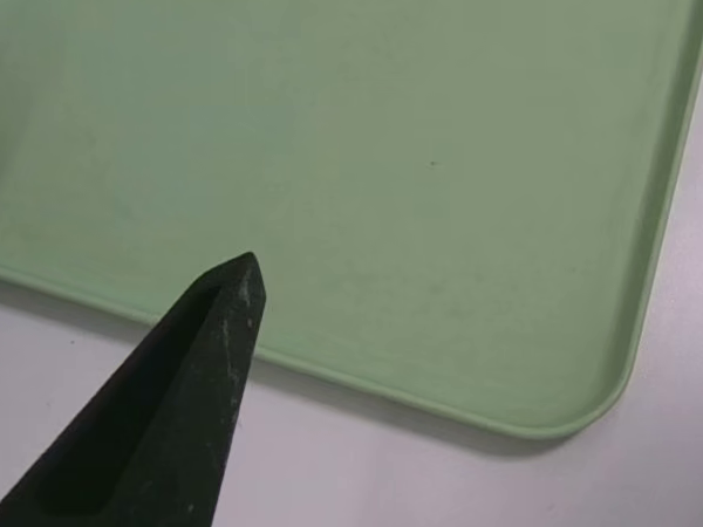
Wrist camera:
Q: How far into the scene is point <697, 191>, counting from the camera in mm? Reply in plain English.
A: The depth is 269 mm.
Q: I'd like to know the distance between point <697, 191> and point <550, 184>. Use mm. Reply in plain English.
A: 57 mm
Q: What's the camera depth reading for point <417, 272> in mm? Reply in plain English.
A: Roughly 265 mm.
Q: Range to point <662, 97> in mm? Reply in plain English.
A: Close to 281 mm.
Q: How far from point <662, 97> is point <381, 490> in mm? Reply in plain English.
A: Roughly 181 mm.
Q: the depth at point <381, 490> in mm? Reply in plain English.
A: Around 243 mm.
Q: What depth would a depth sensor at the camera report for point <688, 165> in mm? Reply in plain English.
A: About 273 mm from the camera.
